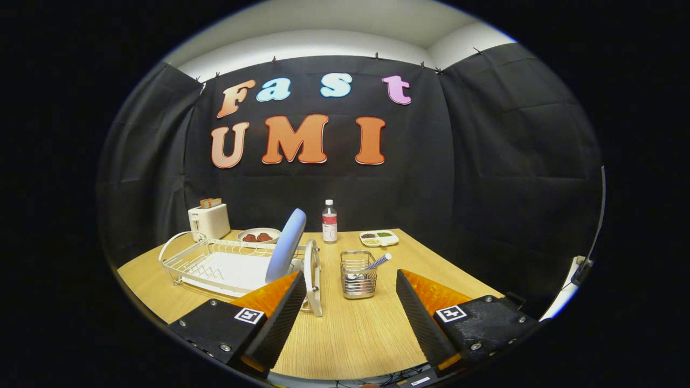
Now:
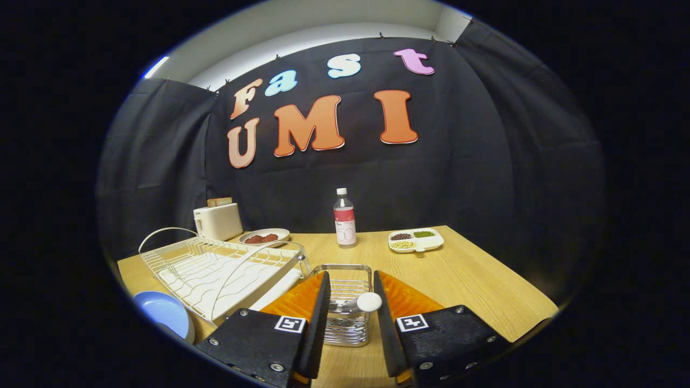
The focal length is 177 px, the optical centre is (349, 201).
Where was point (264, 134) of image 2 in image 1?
[253, 140]
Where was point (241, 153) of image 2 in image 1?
[226, 154]
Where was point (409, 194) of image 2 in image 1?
[372, 204]
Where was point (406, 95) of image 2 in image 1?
[382, 123]
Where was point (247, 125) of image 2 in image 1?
[235, 127]
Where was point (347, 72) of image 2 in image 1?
[338, 93]
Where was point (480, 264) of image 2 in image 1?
[424, 254]
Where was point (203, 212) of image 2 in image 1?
[201, 213]
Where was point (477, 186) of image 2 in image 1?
[425, 200]
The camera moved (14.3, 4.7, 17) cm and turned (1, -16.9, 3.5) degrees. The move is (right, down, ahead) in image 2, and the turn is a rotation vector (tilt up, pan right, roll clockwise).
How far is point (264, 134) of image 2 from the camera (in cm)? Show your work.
In image 1: (253, 140)
Lens distortion: too large to triangulate
Depth by eye ≈ 77.8 cm
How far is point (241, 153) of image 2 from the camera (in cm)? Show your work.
In image 1: (226, 154)
Lens distortion: too large to triangulate
Depth by eye ≈ 83.7 cm
